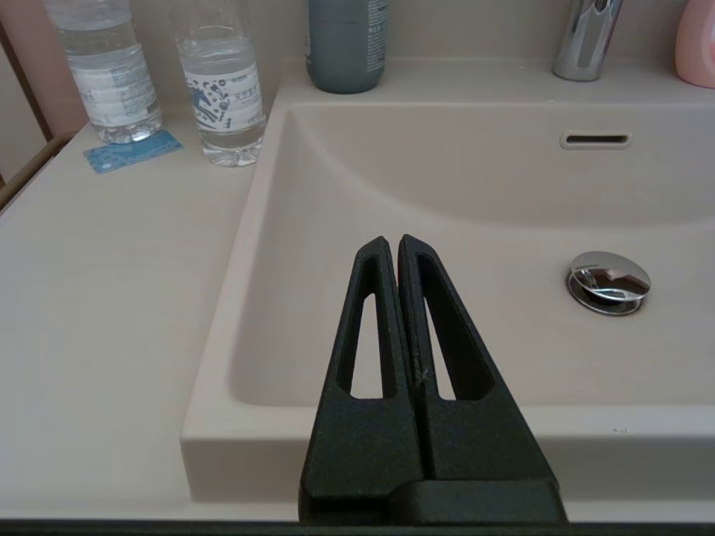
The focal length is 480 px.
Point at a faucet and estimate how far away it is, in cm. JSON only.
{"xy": [586, 62], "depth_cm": 46.4}
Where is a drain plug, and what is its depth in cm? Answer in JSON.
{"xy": [609, 284], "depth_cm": 41.5}
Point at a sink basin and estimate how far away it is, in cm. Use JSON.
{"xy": [669, 393], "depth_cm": 34.6}
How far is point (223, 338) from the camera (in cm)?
22.4
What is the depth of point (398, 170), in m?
0.47
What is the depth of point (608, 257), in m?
0.44
